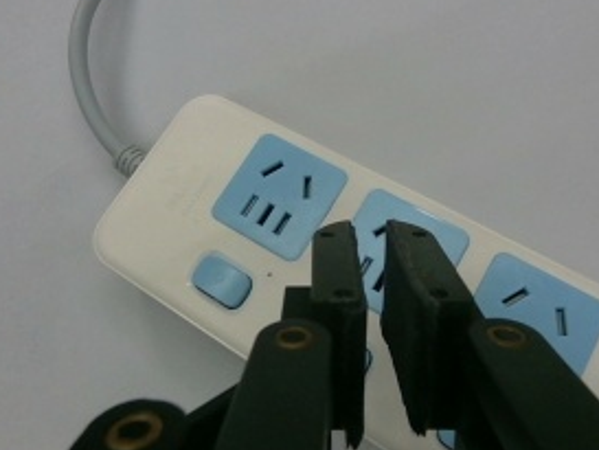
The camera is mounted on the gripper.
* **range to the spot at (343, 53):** 202 millimetres
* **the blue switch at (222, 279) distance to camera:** 147 millimetres
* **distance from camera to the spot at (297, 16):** 213 millimetres
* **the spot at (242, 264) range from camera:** 149 millimetres
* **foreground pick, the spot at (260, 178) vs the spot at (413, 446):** the spot at (413, 446)
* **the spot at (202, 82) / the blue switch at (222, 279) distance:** 102 millimetres
